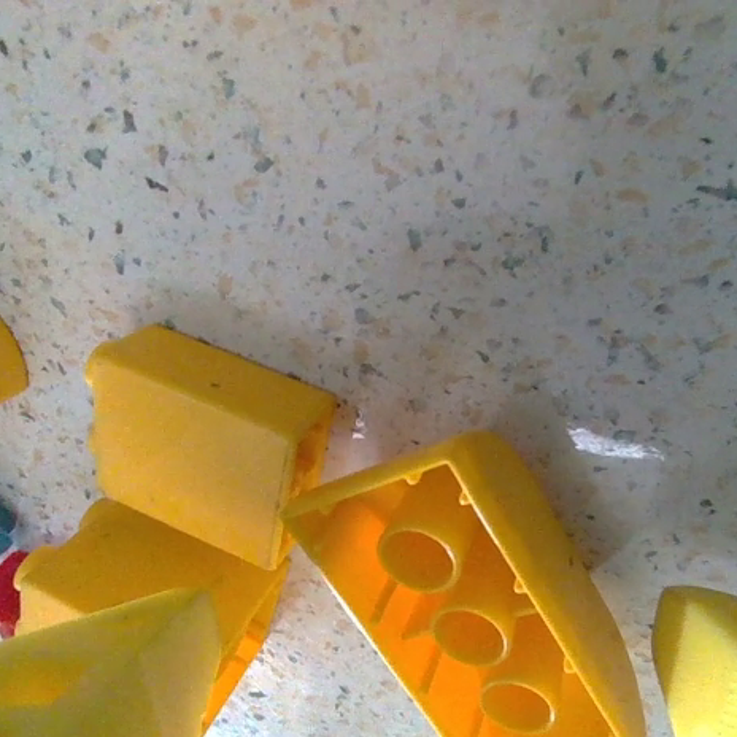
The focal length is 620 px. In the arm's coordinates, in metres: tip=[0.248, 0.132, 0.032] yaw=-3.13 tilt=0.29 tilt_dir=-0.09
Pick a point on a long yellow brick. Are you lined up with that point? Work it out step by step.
Long yellow brick: pixel (470, 610)
Spot straight below the gripper: (437, 609)
Gap right in the picture ~ 0.005 m
Gap up in the picture ~ 0.001 m
Picture right, in the arm's axes = (cos(yaw), sin(yaw)) = (cos(-3.13), sin(-3.13)) = (-1.000, -0.012)
Picture up, in the arm's axes = (-sin(yaw), cos(yaw)) = (0.012, -1.000)
Move = gap right * picture right + gap up * picture up = 0.005 * (-1.000, -0.012) + 0.001 * (0.012, -1.000) = (-0.005, -0.001) m
Goal = tip + move = (0.248, 0.132) + (-0.005, -0.001) = (0.243, 0.131) m
Length of the move = sqrt((-0.005)**2 + (-0.001)**2) = 0.005 m
Lined up (within 0.02 m)? 0.005 < 0.02, so yes
